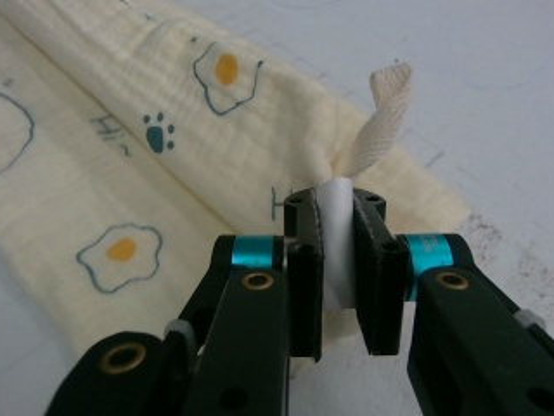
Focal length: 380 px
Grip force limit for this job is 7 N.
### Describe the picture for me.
A black gripper with teal bands has its jaws around a white piece by the fabric loop of a cream cloth printed with fried eggs and a paw print, on a pale scuffed surface.

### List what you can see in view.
A cream cloth with printed doodles, a fabric loop with a white piece at its base, and a black two-jaw gripper with teal bands.

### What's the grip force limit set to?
7 N

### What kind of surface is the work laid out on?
It's a pale, whitish surface with some dark scuffs and marks.

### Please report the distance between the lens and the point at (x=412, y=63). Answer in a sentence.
It's roughly 8.8 inches from the lens.

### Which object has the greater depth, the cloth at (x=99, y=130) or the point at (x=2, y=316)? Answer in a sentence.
The cloth at (x=99, y=130) is further.

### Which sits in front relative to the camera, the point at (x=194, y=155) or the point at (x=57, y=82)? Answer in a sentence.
That's the point at (x=194, y=155).

